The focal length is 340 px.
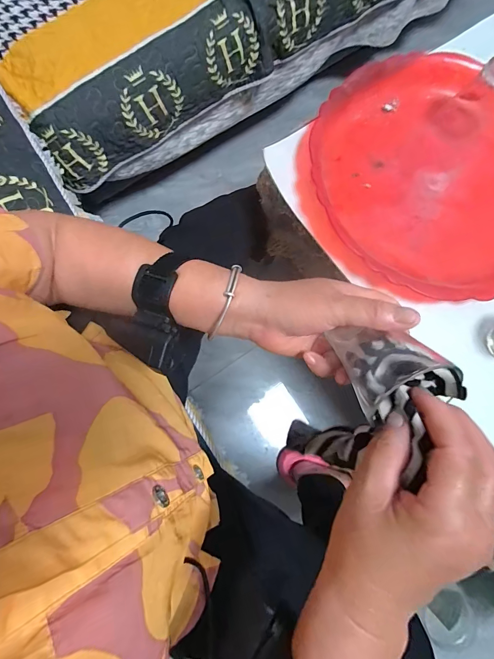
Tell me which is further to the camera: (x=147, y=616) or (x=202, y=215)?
(x=202, y=215)

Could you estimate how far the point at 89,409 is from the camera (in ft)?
0.680

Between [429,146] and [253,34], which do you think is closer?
[429,146]

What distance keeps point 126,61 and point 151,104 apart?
7.9 centimetres

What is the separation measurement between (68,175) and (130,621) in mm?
726

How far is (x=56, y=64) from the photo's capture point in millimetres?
549

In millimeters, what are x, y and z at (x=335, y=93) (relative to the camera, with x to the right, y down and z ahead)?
(117, -333, 453)

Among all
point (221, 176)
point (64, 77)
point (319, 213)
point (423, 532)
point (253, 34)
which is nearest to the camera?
point (423, 532)

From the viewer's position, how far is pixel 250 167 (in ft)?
3.225

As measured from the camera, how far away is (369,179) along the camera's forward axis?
18.23 inches

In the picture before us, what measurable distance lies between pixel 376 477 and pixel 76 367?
0.201 meters

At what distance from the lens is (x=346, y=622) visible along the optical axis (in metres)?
0.216

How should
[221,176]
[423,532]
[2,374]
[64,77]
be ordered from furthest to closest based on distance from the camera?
[221,176] > [64,77] > [423,532] > [2,374]

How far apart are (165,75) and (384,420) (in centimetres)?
70.1

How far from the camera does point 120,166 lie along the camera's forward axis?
69.2 cm

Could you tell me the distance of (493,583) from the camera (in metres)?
0.789

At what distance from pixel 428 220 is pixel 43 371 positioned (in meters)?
0.483

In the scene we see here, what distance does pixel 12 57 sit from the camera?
21.99 inches

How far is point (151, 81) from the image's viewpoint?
59.0cm

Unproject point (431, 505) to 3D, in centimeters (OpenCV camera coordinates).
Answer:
(9.6, 9.1, 19.9)

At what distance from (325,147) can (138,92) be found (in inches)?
15.89

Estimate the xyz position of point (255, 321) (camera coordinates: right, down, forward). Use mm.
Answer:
(3, -10, 275)

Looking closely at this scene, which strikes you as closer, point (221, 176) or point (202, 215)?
point (202, 215)
